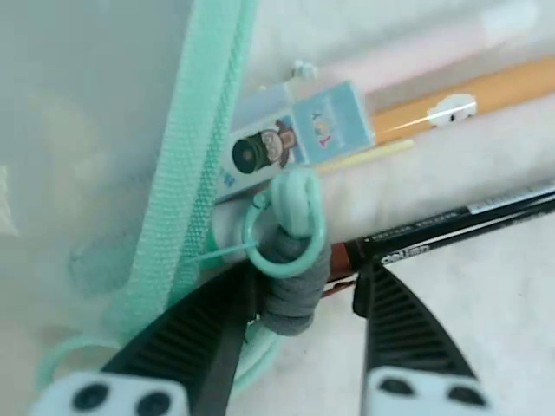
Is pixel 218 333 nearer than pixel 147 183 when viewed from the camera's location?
Yes

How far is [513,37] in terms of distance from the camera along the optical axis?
4.36 inches

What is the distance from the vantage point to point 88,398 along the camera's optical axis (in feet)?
0.236

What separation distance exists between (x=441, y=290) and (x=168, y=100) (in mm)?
107

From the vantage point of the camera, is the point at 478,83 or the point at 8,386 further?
the point at 8,386

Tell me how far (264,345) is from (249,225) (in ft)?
0.136

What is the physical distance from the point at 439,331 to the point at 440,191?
46 millimetres

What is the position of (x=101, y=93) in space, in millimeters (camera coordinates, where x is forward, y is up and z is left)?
(122, 36, 58)

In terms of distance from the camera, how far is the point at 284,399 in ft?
0.465

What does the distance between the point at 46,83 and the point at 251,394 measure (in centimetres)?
12.5

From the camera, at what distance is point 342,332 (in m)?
0.135

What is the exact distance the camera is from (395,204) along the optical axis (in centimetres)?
12.3

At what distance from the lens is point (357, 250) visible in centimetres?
12.4

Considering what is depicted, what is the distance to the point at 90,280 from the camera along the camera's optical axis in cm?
13.5

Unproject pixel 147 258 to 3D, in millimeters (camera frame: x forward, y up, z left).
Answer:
(106, -14, 38)

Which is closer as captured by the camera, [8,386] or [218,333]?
[218,333]

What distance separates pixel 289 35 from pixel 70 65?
67 mm

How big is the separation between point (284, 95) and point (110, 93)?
2.15 inches

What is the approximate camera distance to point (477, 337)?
132 millimetres

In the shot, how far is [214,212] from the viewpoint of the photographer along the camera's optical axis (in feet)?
0.386

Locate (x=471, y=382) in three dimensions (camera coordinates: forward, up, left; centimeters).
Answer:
(7.7, -3.4, -3.6)
